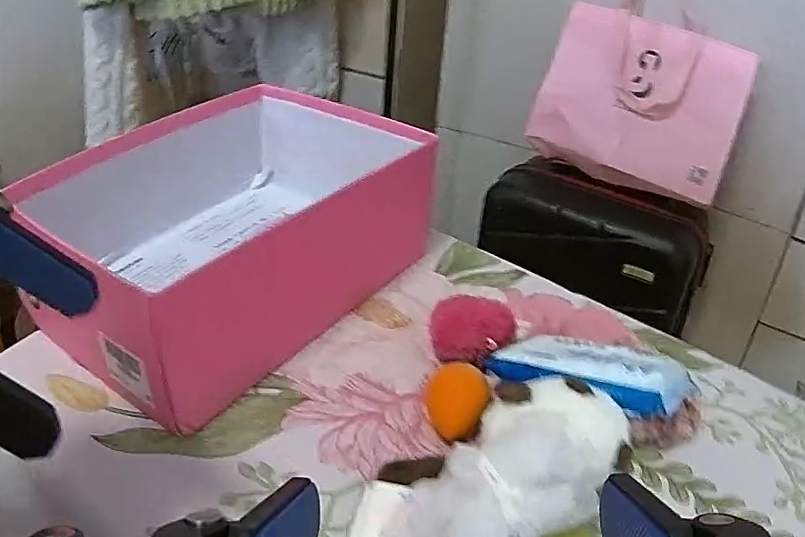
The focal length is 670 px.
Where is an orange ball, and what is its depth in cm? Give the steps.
Position in the image: (459, 399)
Edges: (436, 434), (472, 364)
Size in the image = sqrt((472 - 436)^2 + (434 - 364)^2) = 79 px
Physical size: about 4.8 cm
Distance = focal length * physical size / size in the image = 670 * 4.8 / 79 = 40.7 cm
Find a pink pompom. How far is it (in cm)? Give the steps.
Position in the image: (473, 327)
Edges: (428, 328), (517, 328)
Size in the image = 517 - 428 = 89 px
Physical size: about 6.2 cm
Distance = focal length * physical size / size in the image = 670 * 6.2 / 89 = 46.7 cm
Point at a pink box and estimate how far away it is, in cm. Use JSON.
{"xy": [267, 278], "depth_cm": 39.7}
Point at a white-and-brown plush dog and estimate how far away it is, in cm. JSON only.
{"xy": [537, 448], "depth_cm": 30.5}
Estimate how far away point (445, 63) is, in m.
1.18
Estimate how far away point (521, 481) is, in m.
0.30
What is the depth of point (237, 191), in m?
0.62
